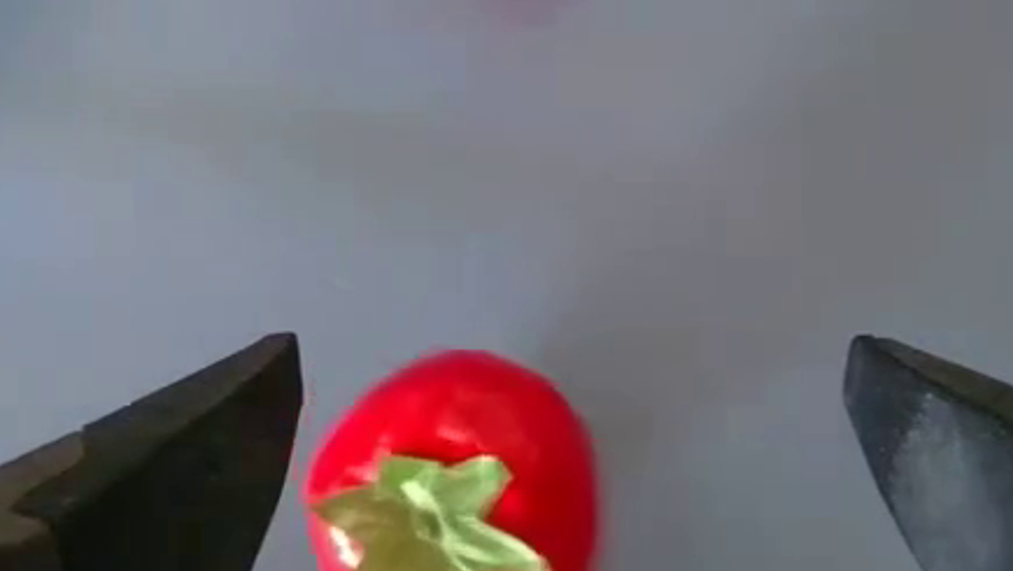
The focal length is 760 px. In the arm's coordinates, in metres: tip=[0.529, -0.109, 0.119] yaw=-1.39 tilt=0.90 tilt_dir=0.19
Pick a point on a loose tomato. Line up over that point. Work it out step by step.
Loose tomato: pixel (452, 495)
Where the gripper would land: (563, 485)
Offset right in the picture ≈ -0.022 m
Offset up in the picture ≈ -0.006 m
Picture right, in the arm's axes = (cos(yaw), sin(yaw)) = (cos(-1.39), sin(-1.39)) = (0.180, -0.984)
Picture up, in the arm's axes = (-sin(yaw), cos(yaw)) = (0.984, 0.180)
Move = offset right · picture right + offset up · picture up = -0.022 · (0.180, -0.984) + (-0.006) · (0.984, 0.180) = (-0.010, 0.021) m
Goal = tip + move = (0.529, -0.109) + (-0.010, 0.021) = (0.519, -0.088) m
Length of the move = √((-0.010)² + 0.021²) = 0.023 m
Lined up already (within 0.02 m)? 0.023 ≥ 0.02, so no
